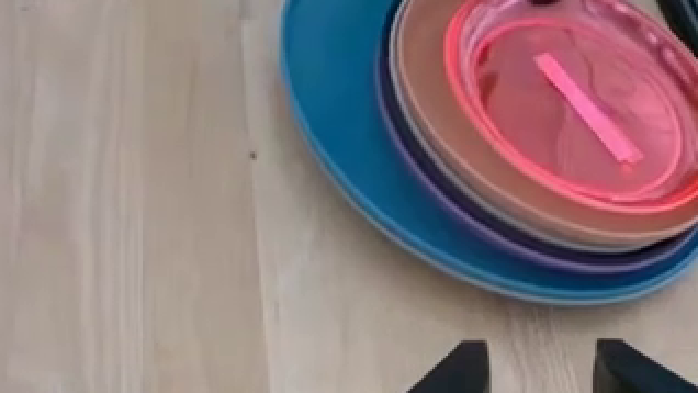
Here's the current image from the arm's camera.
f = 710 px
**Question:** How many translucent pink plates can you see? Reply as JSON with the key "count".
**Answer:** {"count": 1}

**Question:** Taking depth into account, what's the distance between the large blue plate seen at x=339, y=88 and the translucent pink plate seen at x=593, y=95, in cm?
**Answer:** 13.6 cm

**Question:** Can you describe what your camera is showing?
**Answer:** A stack of differently coloured plates sits on a light wooden surface, with a translucent pink one on top and a large blue one at the bottom, and two dark gripper fingers show at the lower edge.

**Question:** Guess how far the large blue plate seen at x=339, y=88 is from the lens. In cm, please.
**Answer:** 36.1 cm

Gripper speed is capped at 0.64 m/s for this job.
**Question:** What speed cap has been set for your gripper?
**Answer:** My gripper speed is capped at 0.64 m/s.

**Question:** From the camera, how far is the spot at x=369, y=69, in cm?
**Answer:** 37.6 cm

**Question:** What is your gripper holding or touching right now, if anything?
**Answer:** Nothing

